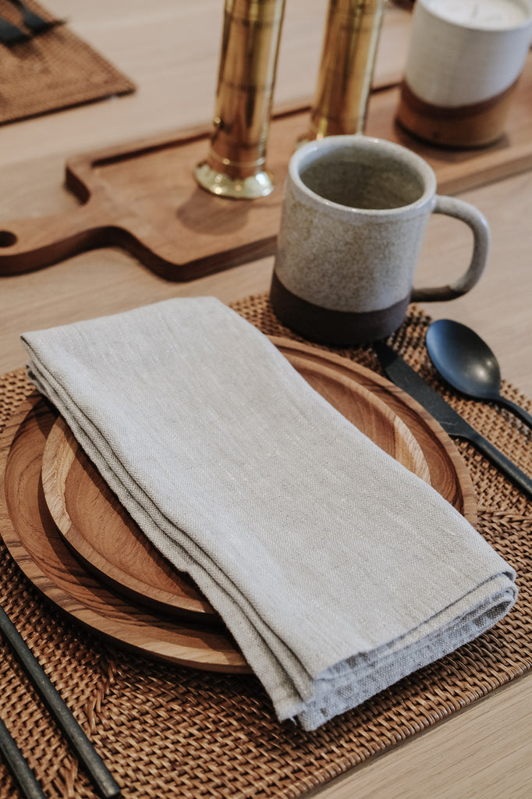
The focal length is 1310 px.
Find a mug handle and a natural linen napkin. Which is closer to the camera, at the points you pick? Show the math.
Mug handle: pixel (476, 256), depth ≈ 73.1 cm
Natural linen napkin: pixel (270, 501), depth ≈ 59.1 cm
Comparison: 59.1 < 73.1
Answer: natural linen napkin
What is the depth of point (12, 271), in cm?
76.8
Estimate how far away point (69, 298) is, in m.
0.760
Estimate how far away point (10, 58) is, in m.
0.948
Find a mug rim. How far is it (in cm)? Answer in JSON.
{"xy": [362, 144], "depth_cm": 72.4}
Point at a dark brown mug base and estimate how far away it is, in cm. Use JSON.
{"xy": [334, 320], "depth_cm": 71.9}
